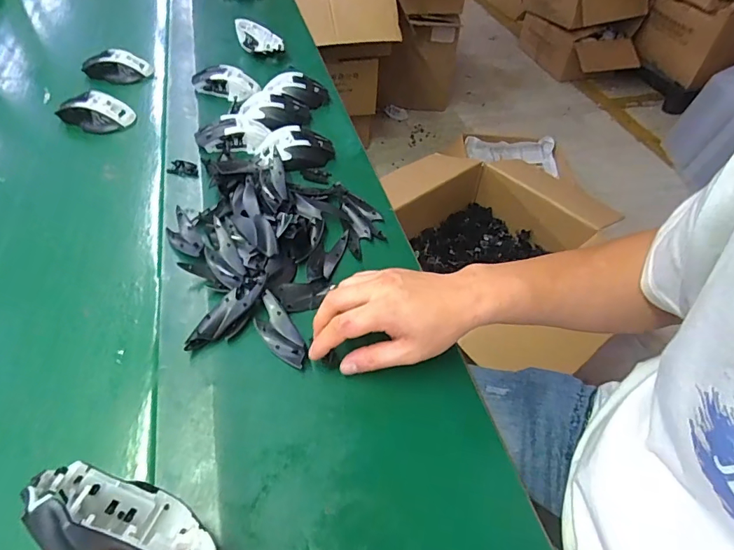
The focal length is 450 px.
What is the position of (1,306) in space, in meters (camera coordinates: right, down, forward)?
(-0.392, 0.033, 0.479)

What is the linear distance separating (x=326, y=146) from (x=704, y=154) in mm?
1541

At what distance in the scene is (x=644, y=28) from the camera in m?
1.913

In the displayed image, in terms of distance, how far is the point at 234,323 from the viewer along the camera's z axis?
46.6 centimetres

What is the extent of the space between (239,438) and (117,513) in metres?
0.113

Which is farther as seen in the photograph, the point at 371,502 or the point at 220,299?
the point at 220,299

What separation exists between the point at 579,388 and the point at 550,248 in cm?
67.1

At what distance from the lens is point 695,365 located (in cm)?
30.2

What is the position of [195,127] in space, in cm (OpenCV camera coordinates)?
(-26.2, -22.5, 68.3)

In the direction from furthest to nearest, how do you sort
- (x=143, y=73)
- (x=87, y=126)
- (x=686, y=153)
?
(x=686, y=153), (x=143, y=73), (x=87, y=126)

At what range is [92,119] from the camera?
67.7 cm

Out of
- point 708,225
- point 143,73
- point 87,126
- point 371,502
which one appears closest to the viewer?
point 708,225

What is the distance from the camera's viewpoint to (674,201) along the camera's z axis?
167.4 centimetres

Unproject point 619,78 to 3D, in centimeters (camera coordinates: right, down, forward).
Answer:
(118.8, -92.5, 210.6)

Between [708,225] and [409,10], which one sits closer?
[708,225]

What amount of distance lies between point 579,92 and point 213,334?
7.276 feet

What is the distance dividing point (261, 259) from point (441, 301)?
217 mm

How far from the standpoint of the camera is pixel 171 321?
0.470m

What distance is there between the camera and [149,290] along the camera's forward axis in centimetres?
50.5

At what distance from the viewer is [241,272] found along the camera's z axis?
50.3 centimetres

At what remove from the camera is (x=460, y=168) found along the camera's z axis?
1.198 meters

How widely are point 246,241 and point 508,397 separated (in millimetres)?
369

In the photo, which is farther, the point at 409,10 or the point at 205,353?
the point at 409,10
